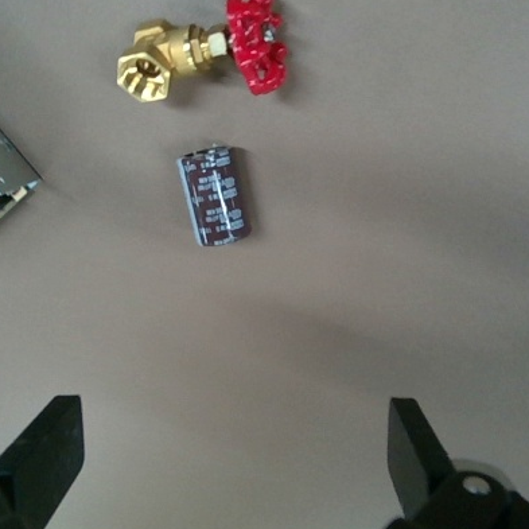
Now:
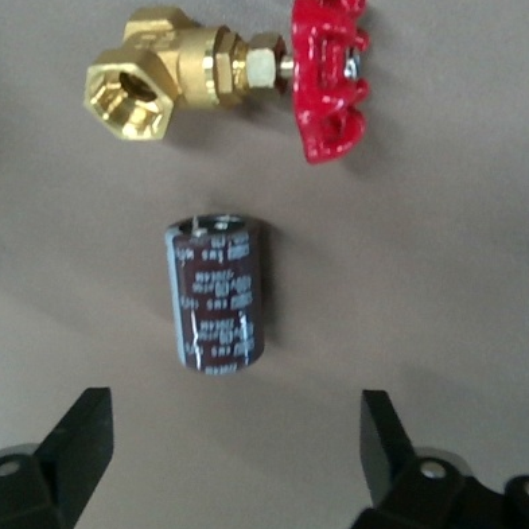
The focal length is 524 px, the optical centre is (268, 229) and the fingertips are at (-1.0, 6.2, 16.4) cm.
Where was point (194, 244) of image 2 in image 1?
[195, 160]
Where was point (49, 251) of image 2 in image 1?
[102, 194]
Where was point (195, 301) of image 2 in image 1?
[201, 197]
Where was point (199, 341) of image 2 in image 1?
[207, 223]
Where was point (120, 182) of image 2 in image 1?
[144, 138]
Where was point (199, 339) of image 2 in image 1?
[207, 222]
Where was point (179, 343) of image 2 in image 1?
[195, 229]
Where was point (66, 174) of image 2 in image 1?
[108, 139]
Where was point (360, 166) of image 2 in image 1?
[292, 100]
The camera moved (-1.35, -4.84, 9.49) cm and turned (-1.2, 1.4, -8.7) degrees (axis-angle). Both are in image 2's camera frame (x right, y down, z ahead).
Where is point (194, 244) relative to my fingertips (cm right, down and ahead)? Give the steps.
In image 1: (195, 160)
Lens distortion: small
Corrected for the turn = (195, 160) rotated by (1.2, -1.4, 8.7) degrees = (194, 137)
Parallax in y = 137 - 244 = -107 px
Pixels from centre = 137 - 229 = -92 px
Depth = (focal length * move down - pixels from centre * move ahead) / parallax = (524 * (-4.84) - (-92) * 9.49) / (-107) = (-2536.16 - (-873.08)) / (-107) = -1663.08 / (-107) = 15.5 cm
Right of the camera = (x - centre x) * depth / focal length = (194 - 268) * 15.5 / 524 = -2.2 cm
Down from the camera = (y - centre y) * depth / focal length = (244 - 229) * 15.5 / 524 = 0.4 cm
Offset = (right, down, depth) - fingertips = (-2.2, 0.4, 15.5) - (-1.0, 6.2, 16.4) = (-1.2, -5.8, -0.9) cm
Between the fingers? no
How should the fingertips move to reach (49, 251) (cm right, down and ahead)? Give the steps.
In image 1: (102, 194)
Lens distortion: small
Corrected for the turn = (102, 194) rotated by (1.2, -1.4, 8.7) degrees = (96, 157)
Parallax in y = 157 - 251 = -94 px
Pixels from centre = 157 - 229 = -72 px
Depth = (focal length * move down - pixels from centre * move ahead) / parallax = (524 * (-4.84) - (-72) * 9.49) / (-94) = (-2536.16 - (-683.28)) / (-94) = -1852.88 / (-94) = 19.7 cm
Right of the camera = (x - centre x) * depth / focal length = (49 - 268) * 19.7 / 524 = -8.2 cm
Down from the camera = (y - centre y) * depth / focal length = (251 - 229) * 19.7 / 524 = 0.8 cm
Offset = (right, down, depth) - fingertips = (-8.2, 0.8, 19.7) - (-1.0, 6.2, 16.4) = (-7.2, -5.4, 3.3) cm
Between the fingers? no
